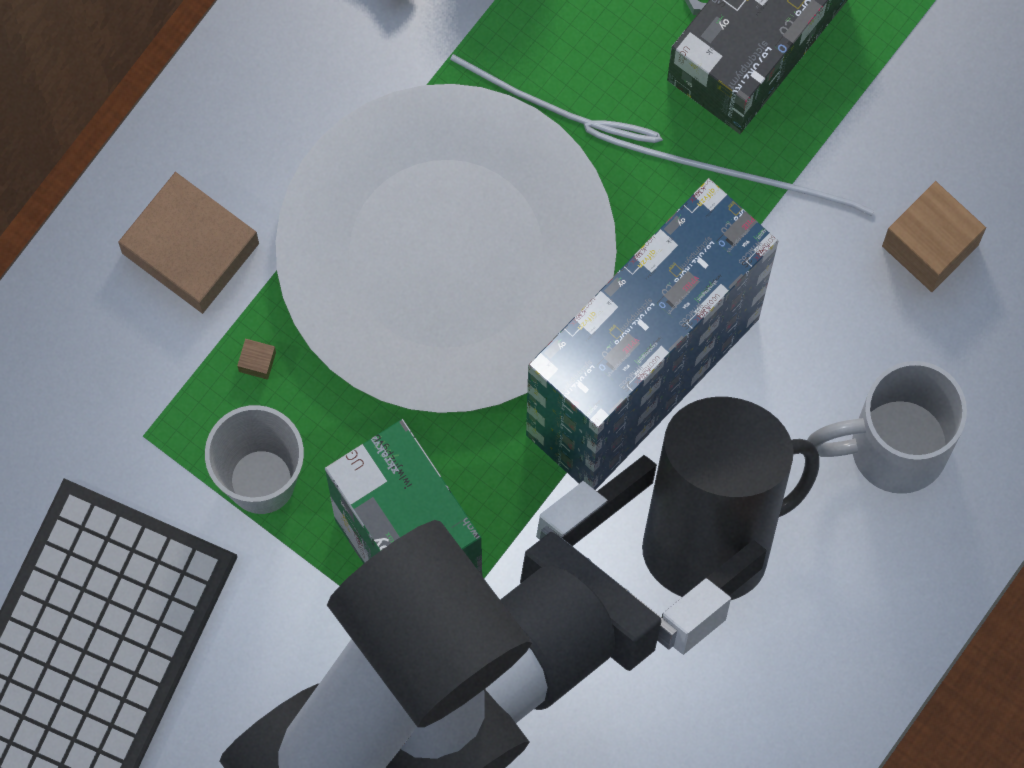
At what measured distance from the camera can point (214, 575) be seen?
2756 mm

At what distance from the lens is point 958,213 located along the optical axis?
2.78 meters

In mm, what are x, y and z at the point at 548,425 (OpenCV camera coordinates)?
(24, 28, 2703)

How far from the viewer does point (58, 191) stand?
11.808 feet

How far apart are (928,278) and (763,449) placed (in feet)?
0.72

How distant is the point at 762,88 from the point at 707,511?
0.33 metres

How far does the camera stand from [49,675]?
2737mm

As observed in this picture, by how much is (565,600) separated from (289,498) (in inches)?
10.83

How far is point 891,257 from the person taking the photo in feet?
9.27

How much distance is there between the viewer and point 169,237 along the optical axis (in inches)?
109.93

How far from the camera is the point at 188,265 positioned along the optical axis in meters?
2.79

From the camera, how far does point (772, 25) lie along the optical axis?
2.78 m

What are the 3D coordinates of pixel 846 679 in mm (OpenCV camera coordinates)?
(226, 200, 2755)

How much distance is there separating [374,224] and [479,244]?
7.4 cm

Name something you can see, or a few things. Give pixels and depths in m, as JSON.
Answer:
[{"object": "mug", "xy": [720, 490], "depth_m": 2.630}, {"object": "box", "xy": [649, 336], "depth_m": 2.598}]
